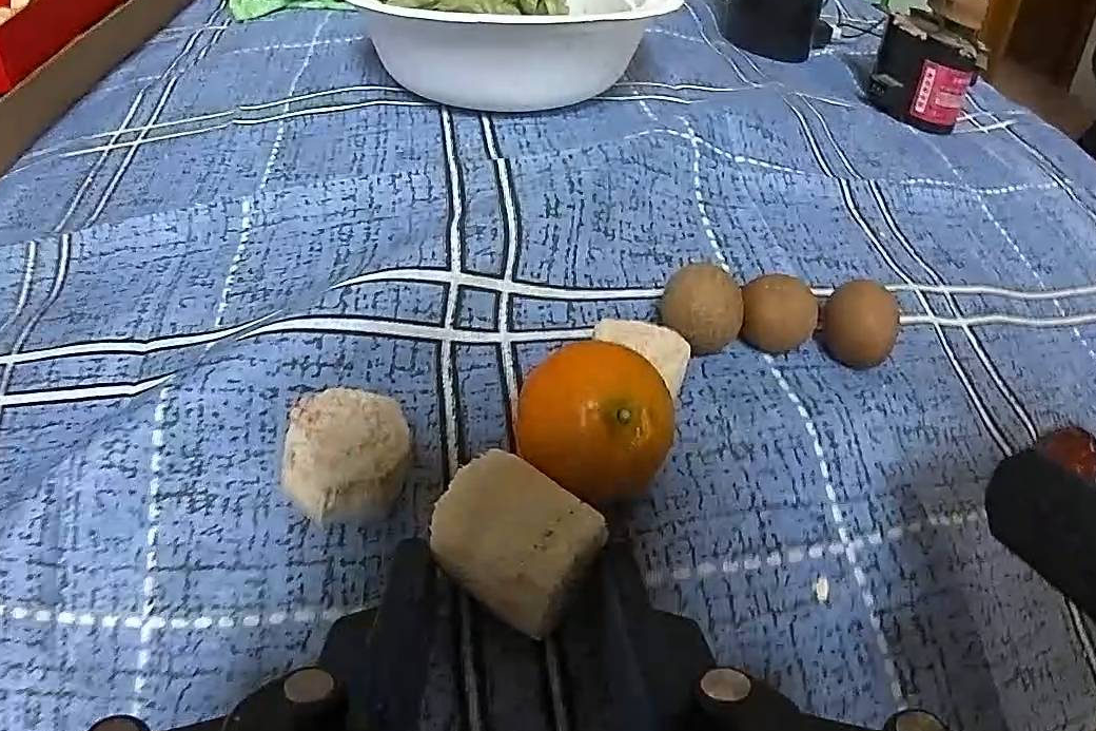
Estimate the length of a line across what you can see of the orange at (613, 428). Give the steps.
Physical size ≈ 3.2 cm
Endpoints: (530, 372), (663, 462)
Apparent size = √((663 − 530)² + (462 − 372)²) = 161 px
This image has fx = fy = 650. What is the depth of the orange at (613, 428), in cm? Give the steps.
Depth = focal length × physical size ÷ apparent size = 650 × 3.2 ÷ 161 = 12.9 cm
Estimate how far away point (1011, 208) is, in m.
0.23
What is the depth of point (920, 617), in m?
0.12
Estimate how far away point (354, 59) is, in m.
0.28
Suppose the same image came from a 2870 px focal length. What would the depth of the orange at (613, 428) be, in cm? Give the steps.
Depth = focal length × physical size ÷ apparent size = 2870 × 3.2 ÷ 161 = 57.0 cm
